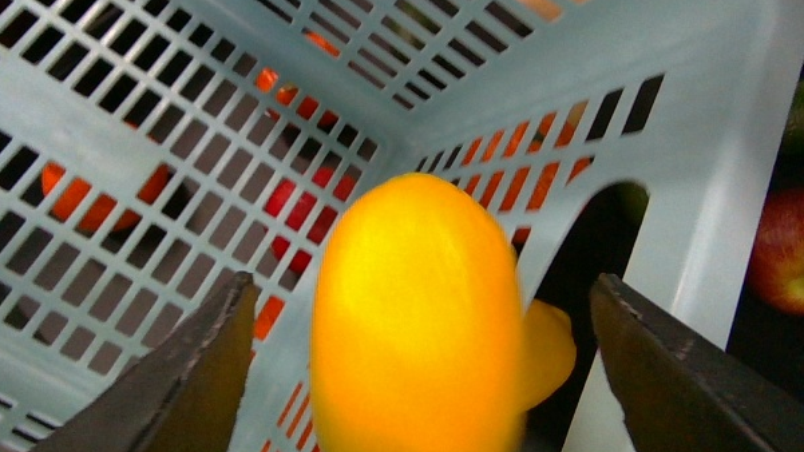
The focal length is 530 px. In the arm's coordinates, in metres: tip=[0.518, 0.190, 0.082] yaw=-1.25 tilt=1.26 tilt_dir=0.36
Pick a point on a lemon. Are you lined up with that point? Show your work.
Lemon: pixel (424, 387)
Where the gripper would land, going straight down: (421, 353)
Offset right in the picture ≈ 0.001 m
Offset up in the picture ≈ -0.007 m
Picture right, in the arm's axes = (cos(yaw), sin(yaw)) = (cos(-1.25), sin(-1.25)) = (0.315, -0.949)
Picture up, in the arm's axes = (-sin(yaw), cos(yaw)) = (0.949, 0.315)
Move = offset right × picture right + offset up × picture up = 0.001 × (0.315, -0.949) + (-0.007) × (0.949, 0.315) = (-0.006, -0.003) m
New position = tip + move = (0.518, 0.190) + (-0.006, -0.003) = (0.512, 0.187) m
Distance to move = √((-0.006)² + (-0.003)²) = 0.007 m
Lined up (within 0.02 m)? 0.007 < 0.02, so yes
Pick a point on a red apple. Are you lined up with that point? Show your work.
Red apple: pixel (775, 273)
Where the gripper would land, going straight down: (421, 353)
Offset right in the picture ≈ 0.219 m
Offset up in the picture ≈ 0.124 m
Picture right, in the arm's axes = (cos(yaw), sin(yaw)) = (cos(-1.25), sin(-1.25)) = (0.315, -0.949)
Picture up, in the arm's axes = (-sin(yaw), cos(yaw)) = (0.949, 0.315)
Move = offset right × picture right + offset up × picture up = 0.219 × (0.315, -0.949) + 0.124 × (0.949, 0.315) = (0.187, -0.169) m
New position = tip + move = (0.518, 0.190) + (0.187, -0.169) = (0.705, 0.021) m
Distance to move = √(0.187² + (-0.169)²) = 0.252 m
Lined up (within 0.02 m)? 0.252 ≥ 0.02, so no
